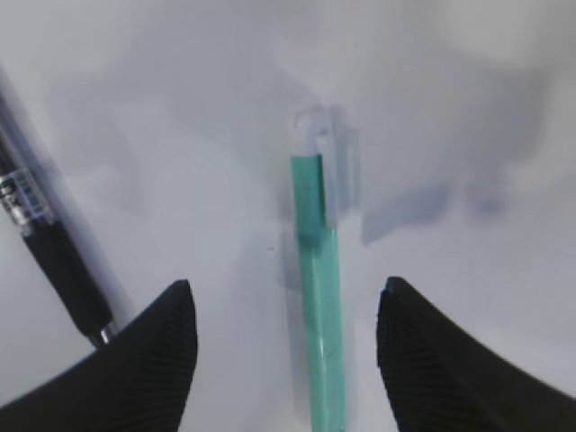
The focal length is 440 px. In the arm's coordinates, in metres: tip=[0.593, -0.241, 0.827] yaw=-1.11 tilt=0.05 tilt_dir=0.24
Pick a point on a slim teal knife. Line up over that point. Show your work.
Slim teal knife: pixel (319, 271)
Where the gripper would land: (283, 237)
Error right in the picture ≈ 0.012 m
Error up in the picture ≈ -0.007 m
Picture right, in the arm's axes = (cos(yaw), sin(yaw)) = (cos(-1.11), sin(-1.11)) = (0.445, -0.896)
Picture up, in the arm's axes = (-sin(yaw), cos(yaw)) = (0.896, 0.445)
Move = error right × picture right + error up × picture up = 0.012 × (0.445, -0.896) + (-0.007) × (0.896, 0.445) = (-0.001, -0.014) m
Goal = tip + move = (0.593, -0.241) + (-0.001, -0.014) = (0.592, -0.255) m
Length of the move = √((-0.001)² + (-0.014)²) = 0.014 m
Lined up before moving (within 0.02 m)? 0.014 < 0.02, so yes
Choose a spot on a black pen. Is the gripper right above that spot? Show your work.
Black pen: pixel (49, 261)
Where the gripper would land: (283, 237)
Error right in the picture ≈ -0.074 m
Error up in the picture ≈ -0.003 m
Picture right, in the arm's axes = (cos(yaw), sin(yaw)) = (cos(-1.11), sin(-1.11)) = (0.445, -0.896)
Picture up, in the arm's axes = (-sin(yaw), cos(yaw)) = (0.896, 0.445)
Move = error right × picture right + error up × picture up = -0.074 × (0.445, -0.896) + (-0.003) × (0.896, 0.445) = (-0.036, 0.065) m
Goal = tip + move = (0.593, -0.241) + (-0.036, 0.065) = (0.557, -0.176) m
Length of the move = √((-0.036)² + 0.065²) = 0.074 m
Lined up (within 0.02 m)? 0.074 ≥ 0.02, so no
